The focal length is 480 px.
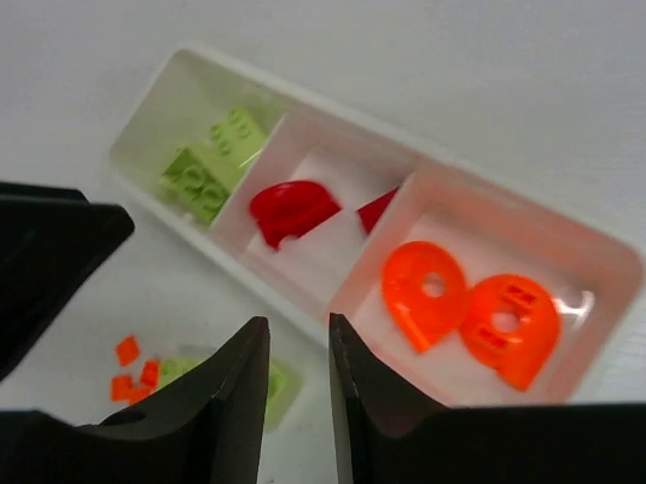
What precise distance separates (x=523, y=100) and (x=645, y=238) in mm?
95

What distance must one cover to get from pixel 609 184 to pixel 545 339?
0.084 meters

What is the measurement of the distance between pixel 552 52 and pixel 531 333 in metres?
0.156

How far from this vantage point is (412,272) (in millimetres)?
239

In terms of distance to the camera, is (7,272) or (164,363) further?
(164,363)

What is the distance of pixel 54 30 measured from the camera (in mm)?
483

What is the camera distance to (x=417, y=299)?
9.42 inches

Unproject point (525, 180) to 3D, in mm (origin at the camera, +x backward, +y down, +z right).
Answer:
(-250, -32, 105)

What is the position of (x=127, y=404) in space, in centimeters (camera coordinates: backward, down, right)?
(-30.9, 10.8, -13.0)

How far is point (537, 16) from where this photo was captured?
0.274 metres

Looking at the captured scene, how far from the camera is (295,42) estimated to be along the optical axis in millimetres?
343

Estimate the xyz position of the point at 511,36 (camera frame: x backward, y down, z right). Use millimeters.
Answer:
(-277, -117, 107)

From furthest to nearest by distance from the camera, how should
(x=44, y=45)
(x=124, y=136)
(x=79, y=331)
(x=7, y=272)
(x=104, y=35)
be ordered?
(x=44, y=45), (x=104, y=35), (x=79, y=331), (x=124, y=136), (x=7, y=272)

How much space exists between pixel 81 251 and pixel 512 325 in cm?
18.6

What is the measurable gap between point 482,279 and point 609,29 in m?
0.149

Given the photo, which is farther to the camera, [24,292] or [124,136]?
[124,136]

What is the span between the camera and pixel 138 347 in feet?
1.051

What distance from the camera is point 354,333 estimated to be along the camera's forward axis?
0.404ft

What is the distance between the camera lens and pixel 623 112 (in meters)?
0.241

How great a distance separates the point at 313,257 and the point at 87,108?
0.278m

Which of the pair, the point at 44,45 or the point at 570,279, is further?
the point at 44,45

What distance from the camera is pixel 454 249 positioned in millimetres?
250

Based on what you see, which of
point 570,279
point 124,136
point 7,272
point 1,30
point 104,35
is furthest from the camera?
point 1,30
